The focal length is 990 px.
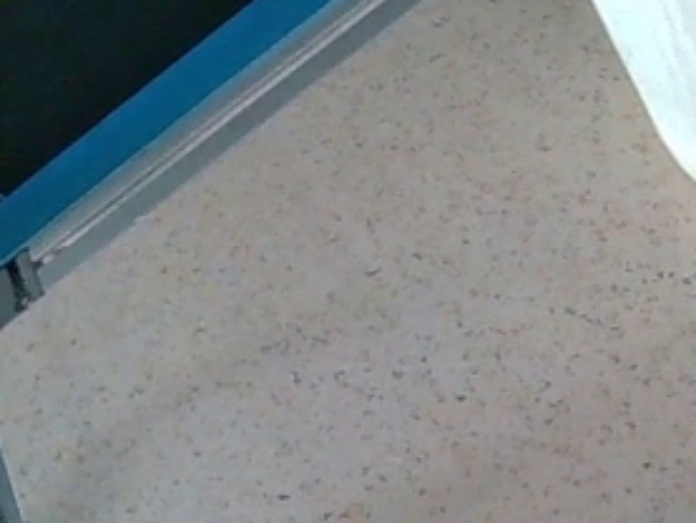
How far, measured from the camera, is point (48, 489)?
0.537m

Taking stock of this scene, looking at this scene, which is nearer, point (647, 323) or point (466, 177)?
point (647, 323)

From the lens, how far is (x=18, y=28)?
0.602 meters

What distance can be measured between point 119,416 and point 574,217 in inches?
10.31

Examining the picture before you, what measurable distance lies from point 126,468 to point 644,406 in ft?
0.882

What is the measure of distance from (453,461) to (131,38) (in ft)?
1.154

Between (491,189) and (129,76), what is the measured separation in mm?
280

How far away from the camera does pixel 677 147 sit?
0.420 metres

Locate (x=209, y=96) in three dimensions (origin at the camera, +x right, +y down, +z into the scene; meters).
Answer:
(-0.086, -0.104, 0.647)

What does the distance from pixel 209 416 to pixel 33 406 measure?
119mm

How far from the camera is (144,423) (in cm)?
52.7

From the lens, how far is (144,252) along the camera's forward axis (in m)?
0.581

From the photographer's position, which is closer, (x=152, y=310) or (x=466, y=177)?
(x=466, y=177)

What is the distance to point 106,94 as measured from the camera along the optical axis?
65.8 cm

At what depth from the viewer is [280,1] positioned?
64.1 centimetres

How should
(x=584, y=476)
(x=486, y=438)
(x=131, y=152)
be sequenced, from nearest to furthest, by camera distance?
1. (x=584, y=476)
2. (x=486, y=438)
3. (x=131, y=152)

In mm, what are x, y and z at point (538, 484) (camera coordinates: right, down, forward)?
(82, 96, 414)

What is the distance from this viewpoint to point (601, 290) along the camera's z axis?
44.0 cm

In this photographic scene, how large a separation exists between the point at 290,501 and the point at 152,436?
9.4 cm

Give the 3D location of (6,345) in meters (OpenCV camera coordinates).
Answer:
(-0.198, 0.050, 0.600)

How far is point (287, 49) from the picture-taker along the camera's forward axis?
2.064 feet

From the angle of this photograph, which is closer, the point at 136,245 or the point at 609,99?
the point at 609,99

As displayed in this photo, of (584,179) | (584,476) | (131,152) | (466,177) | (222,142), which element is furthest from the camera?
(131,152)
